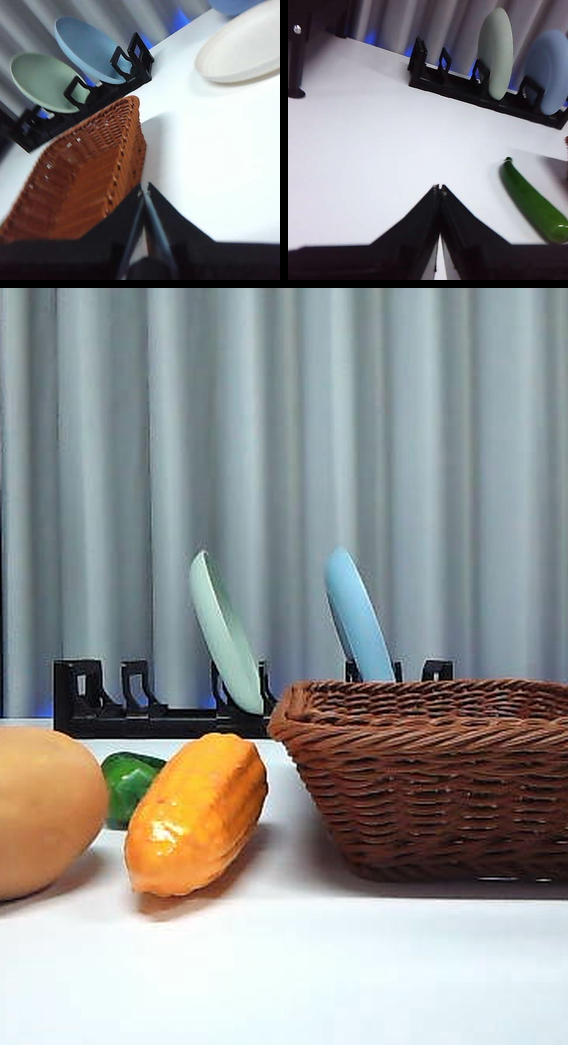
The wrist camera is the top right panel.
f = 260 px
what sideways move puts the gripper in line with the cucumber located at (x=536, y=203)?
Approximately 12 cm right.
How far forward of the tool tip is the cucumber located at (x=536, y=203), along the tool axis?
16 cm more.
